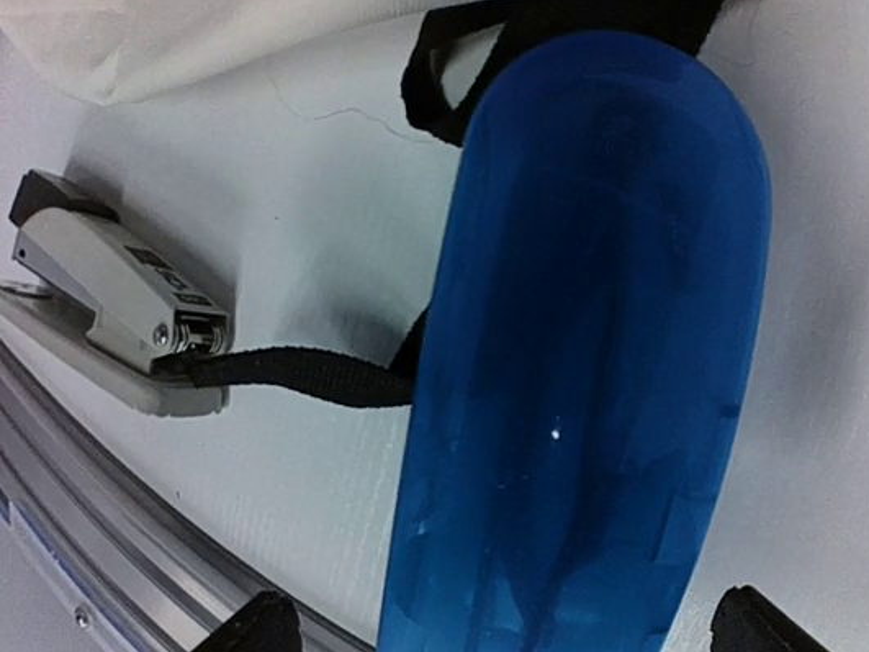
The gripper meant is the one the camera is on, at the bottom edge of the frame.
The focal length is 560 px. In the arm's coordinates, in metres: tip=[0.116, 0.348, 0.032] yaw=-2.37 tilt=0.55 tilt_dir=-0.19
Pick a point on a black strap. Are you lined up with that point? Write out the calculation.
Black strap: pixel (295, 374)
Spot straight below the gripper: (530, 611)
Error right in the image ≈ -0.062 m
Error up in the image ≈ 0.042 m
Image right, in the arm's axes = (cos(yaw), sin(yaw)) = (cos(-2.37), sin(-2.37)) = (-0.717, -0.697)
Image up, in the arm's axes = (-sin(yaw), cos(yaw)) = (0.697, -0.717)
Move = error right × image right + error up × image up = -0.062 × (-0.717, -0.697) + 0.042 × (0.697, -0.717) = (0.074, 0.013) m
Goal = tip + move = (0.116, 0.348) + (0.074, 0.013) = (0.190, 0.361) m
Length of the move = √(0.074² + 0.013²) = 0.075 m
Lined up (within 0.02 m)? 0.075 ≥ 0.02, so no
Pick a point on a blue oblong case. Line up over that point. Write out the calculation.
Blue oblong case: pixel (581, 387)
Spot straight below the gripper: (530, 611)
Error right in the image ≈ 0.009 m
Error up in the image ≈ 0.043 m
Image right, in the arm's axes = (cos(yaw), sin(yaw)) = (cos(-2.37), sin(-2.37)) = (-0.717, -0.697)
Image up, in the arm's axes = (-sin(yaw), cos(yaw)) = (0.697, -0.717)
Move = error right × image right + error up × image up = 0.009 × (-0.717, -0.697) + 0.043 × (0.697, -0.717) = (0.024, -0.037) m
Goal = tip + move = (0.116, 0.348) + (0.024, -0.037) = (0.140, 0.311) m
Length of the move = √(0.024² + (-0.037)²) = 0.044 m
Lined up to begin with (within 0.02 m)? 0.044 ≥ 0.02, so no
